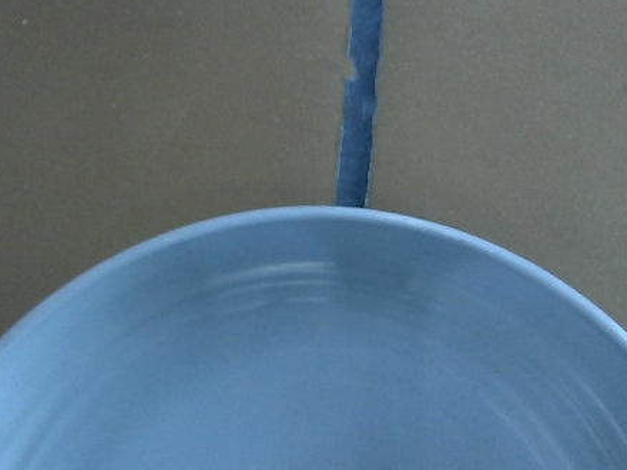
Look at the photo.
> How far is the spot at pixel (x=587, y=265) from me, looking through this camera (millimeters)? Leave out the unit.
188
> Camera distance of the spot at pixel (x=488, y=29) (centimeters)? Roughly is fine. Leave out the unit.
20
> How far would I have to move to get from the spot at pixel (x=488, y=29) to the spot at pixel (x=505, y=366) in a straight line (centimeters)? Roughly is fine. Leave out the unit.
10
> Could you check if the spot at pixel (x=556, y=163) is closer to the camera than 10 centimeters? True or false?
false
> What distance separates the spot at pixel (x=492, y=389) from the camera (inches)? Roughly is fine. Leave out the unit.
7
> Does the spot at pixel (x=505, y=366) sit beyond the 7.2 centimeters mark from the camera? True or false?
true
